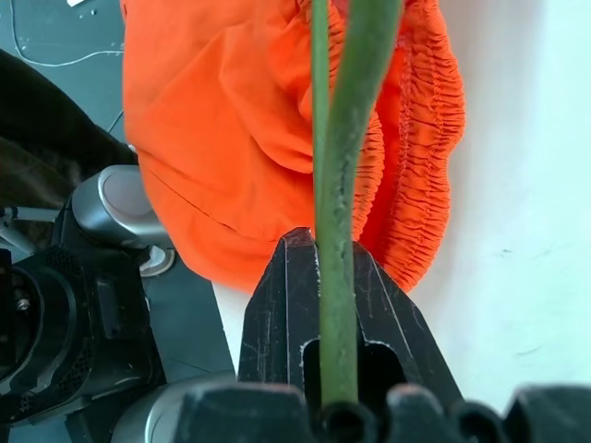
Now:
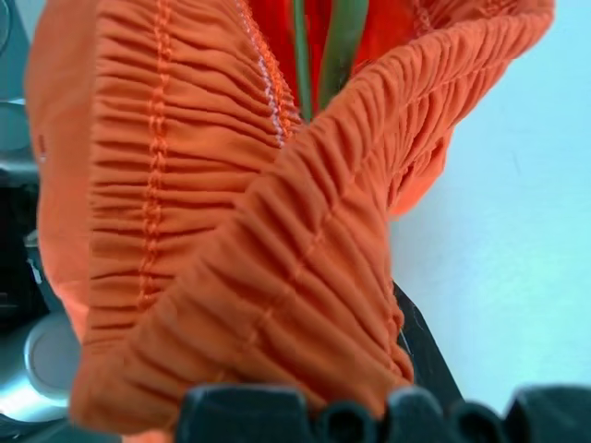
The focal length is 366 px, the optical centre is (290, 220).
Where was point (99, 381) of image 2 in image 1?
out of view
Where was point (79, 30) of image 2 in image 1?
out of view
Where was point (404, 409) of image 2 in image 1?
on the gripper
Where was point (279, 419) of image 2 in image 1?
on the gripper
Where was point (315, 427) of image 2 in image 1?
on the gripper
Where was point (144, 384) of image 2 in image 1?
out of view
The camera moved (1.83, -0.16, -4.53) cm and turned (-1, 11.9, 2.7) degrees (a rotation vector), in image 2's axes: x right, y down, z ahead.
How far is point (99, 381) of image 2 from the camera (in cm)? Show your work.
Same point in image 1: out of view, so can't triangulate
Depth by eye ≈ 8.8 cm
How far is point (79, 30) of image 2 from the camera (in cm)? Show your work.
Same point in image 1: out of view, so can't triangulate
Depth by eye ≈ 12.1 cm
